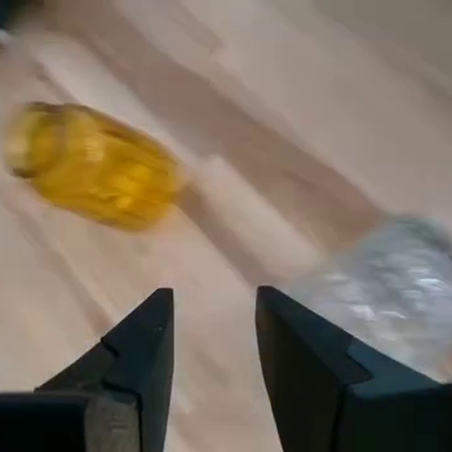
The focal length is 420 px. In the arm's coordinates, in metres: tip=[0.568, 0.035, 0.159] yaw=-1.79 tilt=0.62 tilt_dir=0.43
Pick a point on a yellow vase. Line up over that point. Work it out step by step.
Yellow vase: pixel (94, 165)
Where the gripper would land: (295, 292)
Error right in the image ≈ -0.083 m
Error up in the image ≈ 0.063 m
Image right, in the arm's axes = (cos(yaw), sin(yaw)) = (cos(-1.79), sin(-1.79)) = (-0.217, -0.976)
Image up, in the arm's axes = (-sin(yaw), cos(yaw)) = (0.976, -0.217)
Move = error right × image right + error up × image up = -0.083 × (-0.217, -0.976) + 0.063 × (0.976, -0.217) = (0.079, 0.067) m
Goal = tip + move = (0.568, 0.035) + (0.079, 0.067) = (0.647, 0.102) m
Length of the move = √(0.079² + 0.067²) = 0.104 m
Lined up to begin with (within 0.02 m)? 0.104 ≥ 0.02, so no
